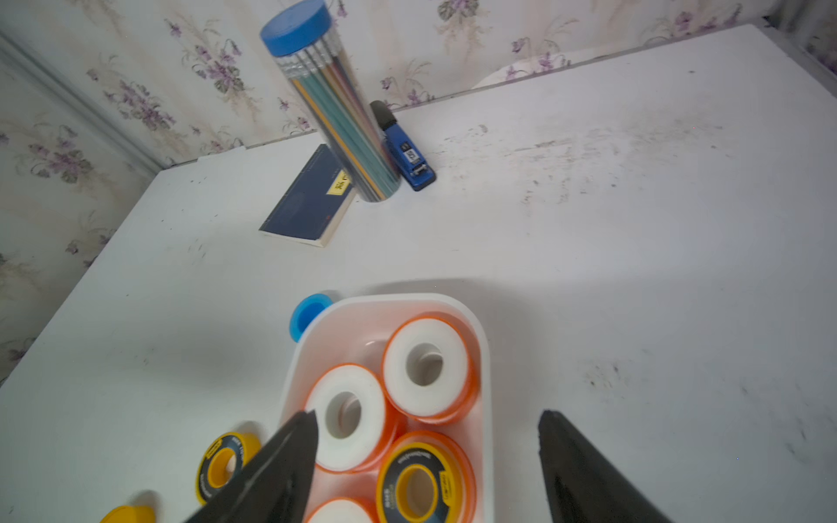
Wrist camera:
(1) Suppose you skip the orange-rimmed roll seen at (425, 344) except when it is nearer the camera than the dark blue book. Do you skip the orange-rimmed roll?
[A] yes [B] no
Solution: B
(2) If paint floods the photo upward from the bottom, does the dark blue book stay clear of it longer than the orange-rimmed roll?
[A] yes [B] no
Solution: A
(3) To bring the camera into contact with one of the orange-rimmed roll or the dark blue book, which needs more travel?
[A] the orange-rimmed roll [B] the dark blue book
Solution: B
(4) After rotating the image 180 degrees, would the dark blue book be shown lower than the orange-rimmed roll?
[A] no [B] yes
Solution: B
(5) Suppose the dark blue book were carried across to the other side of the gripper. Would the gripper then be to the right of it, as the camera sees it?
[A] no [B] yes
Solution: A
